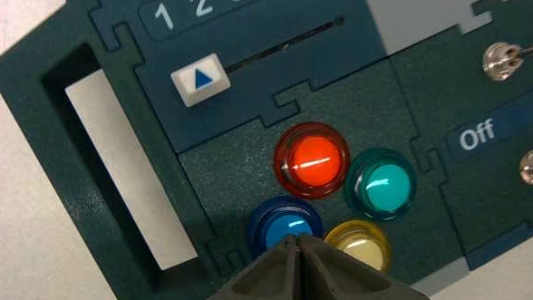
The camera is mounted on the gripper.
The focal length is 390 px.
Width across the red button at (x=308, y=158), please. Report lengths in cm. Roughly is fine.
3 centimeters
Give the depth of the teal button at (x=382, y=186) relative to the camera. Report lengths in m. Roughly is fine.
0.17 meters
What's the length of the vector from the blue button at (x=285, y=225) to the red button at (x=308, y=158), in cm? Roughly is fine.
3 centimeters
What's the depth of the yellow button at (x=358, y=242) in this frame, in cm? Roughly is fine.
17 centimeters
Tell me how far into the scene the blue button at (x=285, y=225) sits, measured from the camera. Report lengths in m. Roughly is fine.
0.16 meters
